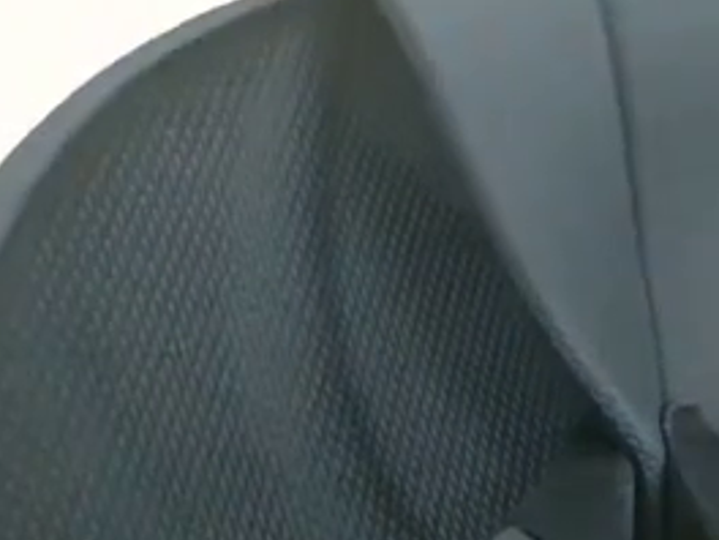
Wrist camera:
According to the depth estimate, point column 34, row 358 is 11cm from the camera.
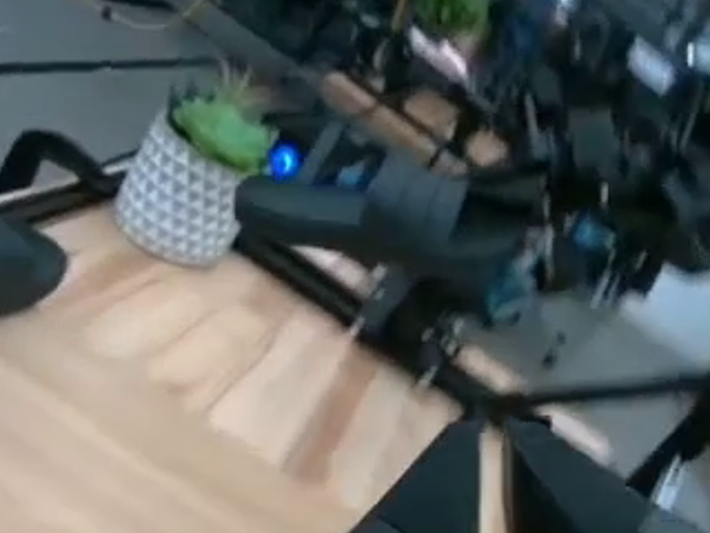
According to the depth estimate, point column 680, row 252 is 53cm from the camera.
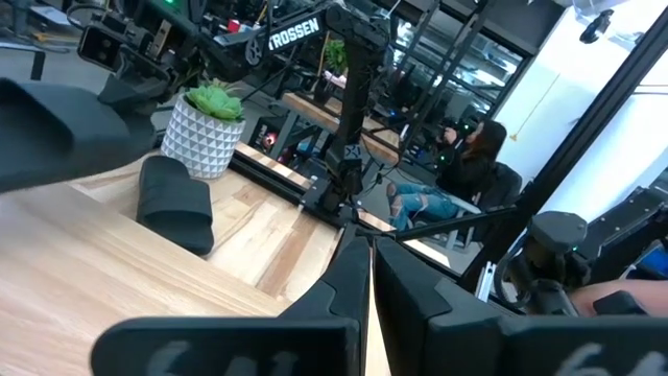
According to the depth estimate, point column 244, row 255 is 53cm from the camera.
